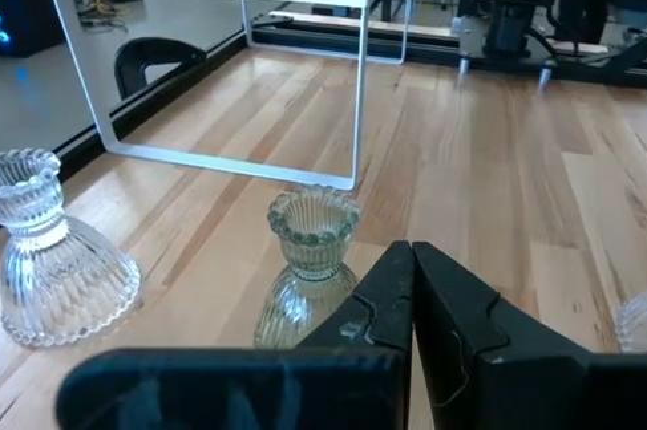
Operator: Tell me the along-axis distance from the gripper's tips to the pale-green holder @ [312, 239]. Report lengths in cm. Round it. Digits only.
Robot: 6
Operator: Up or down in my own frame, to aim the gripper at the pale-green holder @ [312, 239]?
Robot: down
